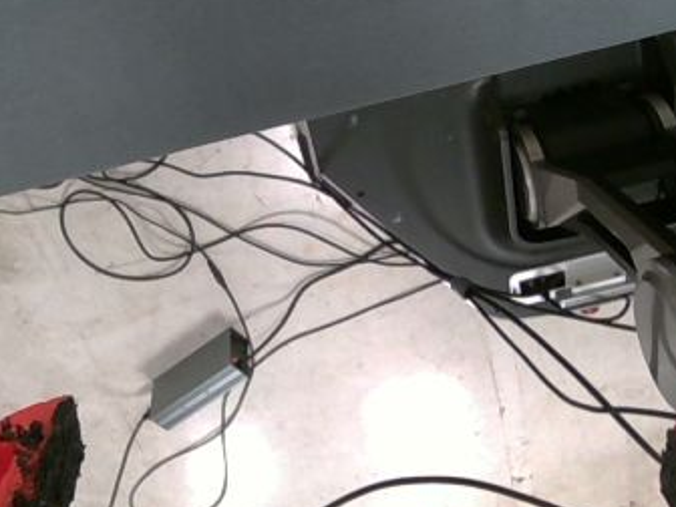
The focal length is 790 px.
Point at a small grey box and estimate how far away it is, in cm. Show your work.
Position in the image: (218, 365)
Edges: (149, 413), (246, 348)
Size in the image = sqrt((246 - 149)**2 + (413 - 348)**2) = 117 px
True size ~ 23.9 cm
Distance from the camera = focal length * true size / size in the image = 790 * 23.9 / 117 = 161.4 cm
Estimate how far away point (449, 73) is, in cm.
23.4
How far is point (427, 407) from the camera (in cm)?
177.6
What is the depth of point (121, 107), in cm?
23.0
